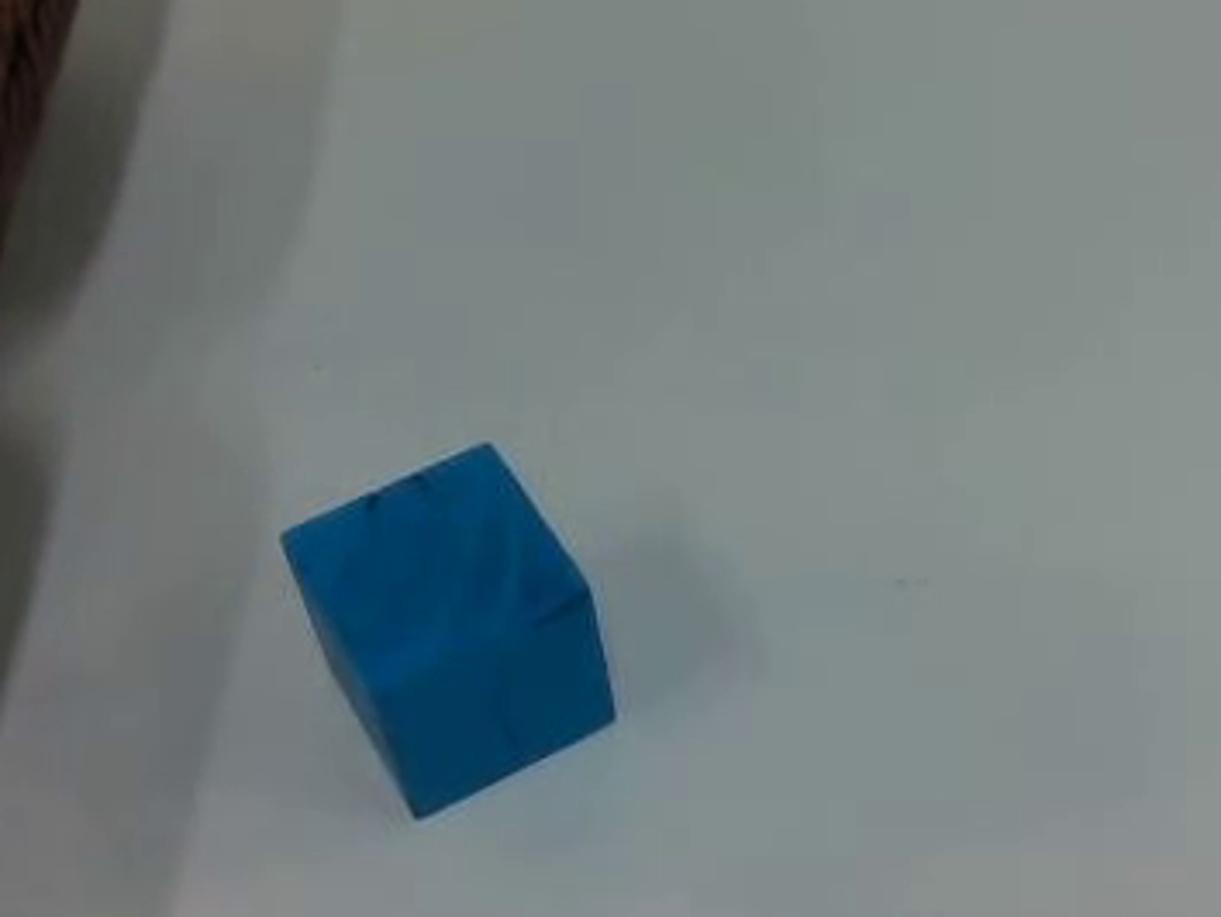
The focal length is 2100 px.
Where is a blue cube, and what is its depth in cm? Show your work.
Pixel: (453, 608)
Endpoints: (390, 487), (529, 764)
Size in the image = sqrt((529 - 390)**2 + (764 - 487)**2) = 310 px
True size ~ 6.7 cm
Distance = focal length * true size / size in the image = 2100 * 6.7 / 310 = 45.4 cm
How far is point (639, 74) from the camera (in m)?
0.611
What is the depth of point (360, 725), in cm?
46.8
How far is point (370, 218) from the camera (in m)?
0.574
